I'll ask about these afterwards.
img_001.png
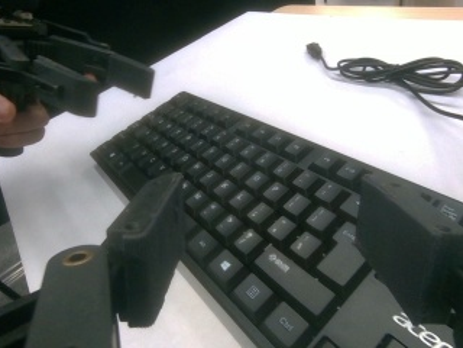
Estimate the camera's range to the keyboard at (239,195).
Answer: Approx. 21.5 cm
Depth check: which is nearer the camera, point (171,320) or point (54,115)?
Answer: Point (171,320)
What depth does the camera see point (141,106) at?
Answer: Approx. 41.9 cm
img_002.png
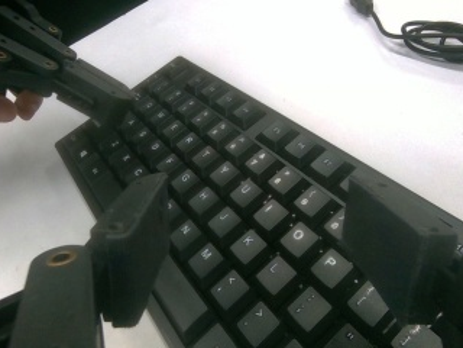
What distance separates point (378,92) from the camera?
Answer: Approx. 21.8 cm
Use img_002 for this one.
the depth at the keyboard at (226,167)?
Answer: Approx. 17.9 cm
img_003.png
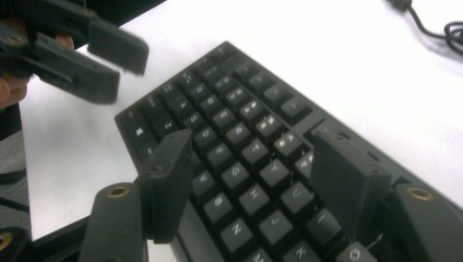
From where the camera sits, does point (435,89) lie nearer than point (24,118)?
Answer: Yes
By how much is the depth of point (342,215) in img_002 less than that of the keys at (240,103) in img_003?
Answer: 3.2 cm
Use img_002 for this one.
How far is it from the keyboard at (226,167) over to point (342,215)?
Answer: Approx. 6.7 cm
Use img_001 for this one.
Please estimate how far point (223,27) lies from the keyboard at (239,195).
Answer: Approx. 46.5 cm
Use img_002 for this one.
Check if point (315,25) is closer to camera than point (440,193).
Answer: No
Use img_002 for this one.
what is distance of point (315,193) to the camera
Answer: Approx. 15.5 cm
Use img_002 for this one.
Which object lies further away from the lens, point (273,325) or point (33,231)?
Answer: Point (33,231)
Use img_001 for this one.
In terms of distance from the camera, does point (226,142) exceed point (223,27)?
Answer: No
